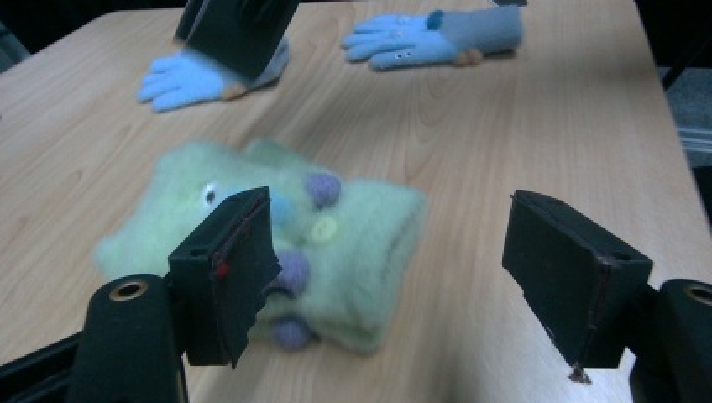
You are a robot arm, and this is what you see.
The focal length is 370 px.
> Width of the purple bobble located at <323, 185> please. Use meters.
About 0.013 m
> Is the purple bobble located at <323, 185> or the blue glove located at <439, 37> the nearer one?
The purple bobble
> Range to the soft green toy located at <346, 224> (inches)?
About 5.3 in
